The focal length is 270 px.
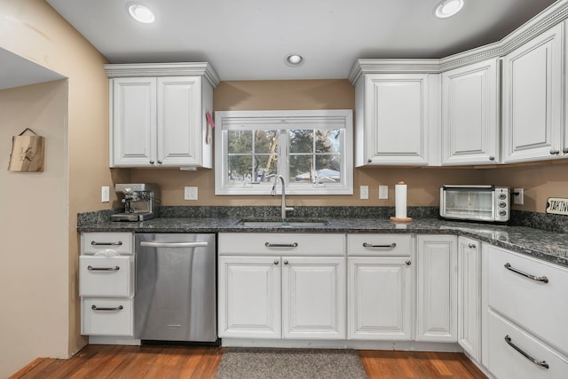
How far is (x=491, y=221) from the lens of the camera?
200 centimetres

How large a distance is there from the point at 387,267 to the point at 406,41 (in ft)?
5.51

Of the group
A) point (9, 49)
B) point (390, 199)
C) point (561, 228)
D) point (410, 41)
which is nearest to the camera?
point (9, 49)

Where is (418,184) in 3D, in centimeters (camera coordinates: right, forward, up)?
(124, 246, 5)

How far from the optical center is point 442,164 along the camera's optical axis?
84.2 inches

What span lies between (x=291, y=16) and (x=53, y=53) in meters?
1.56

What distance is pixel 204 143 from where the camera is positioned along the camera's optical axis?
230 centimetres

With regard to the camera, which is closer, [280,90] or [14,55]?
[14,55]

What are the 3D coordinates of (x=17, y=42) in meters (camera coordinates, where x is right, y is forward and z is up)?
(-1.48, 1.49, 0.82)

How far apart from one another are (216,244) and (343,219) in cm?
111

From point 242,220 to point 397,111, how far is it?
159 centimetres

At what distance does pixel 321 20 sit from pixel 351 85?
2.58 ft

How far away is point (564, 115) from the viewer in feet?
4.77

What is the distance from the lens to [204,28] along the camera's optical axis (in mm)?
1911

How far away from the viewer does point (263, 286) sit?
6.23ft

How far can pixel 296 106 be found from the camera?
8.28ft

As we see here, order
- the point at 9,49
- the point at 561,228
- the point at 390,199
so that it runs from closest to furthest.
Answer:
1. the point at 9,49
2. the point at 561,228
3. the point at 390,199

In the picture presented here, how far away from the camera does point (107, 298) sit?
1.92m

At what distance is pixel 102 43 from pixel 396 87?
231 centimetres

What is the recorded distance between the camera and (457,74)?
6.73ft

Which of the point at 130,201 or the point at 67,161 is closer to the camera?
the point at 67,161

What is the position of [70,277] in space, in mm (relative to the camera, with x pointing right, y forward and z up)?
(-1470, 1847, -605)

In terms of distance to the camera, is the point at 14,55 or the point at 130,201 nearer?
the point at 14,55
